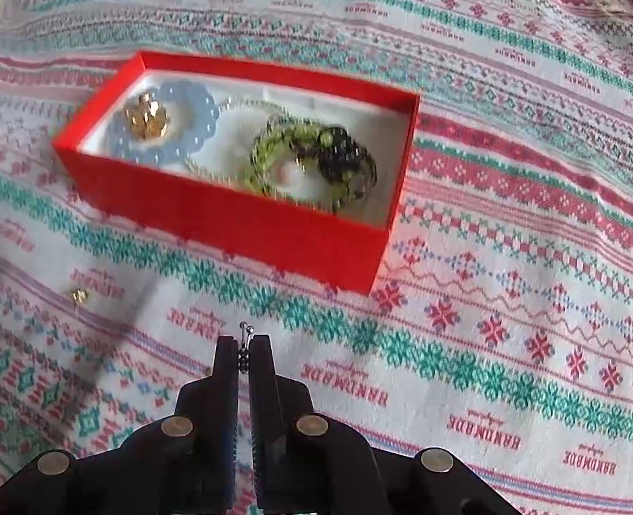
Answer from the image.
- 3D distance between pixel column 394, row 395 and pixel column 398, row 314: 40 millimeters.
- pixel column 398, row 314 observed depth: 191 millimeters.
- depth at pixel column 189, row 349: 182 millimeters.
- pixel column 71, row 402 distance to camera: 159 millimeters.
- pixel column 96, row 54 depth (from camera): 288 millimeters.
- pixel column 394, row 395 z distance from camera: 171 millimeters.
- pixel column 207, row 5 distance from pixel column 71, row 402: 350 millimeters.
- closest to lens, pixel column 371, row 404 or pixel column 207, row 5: Pixel column 371, row 404.
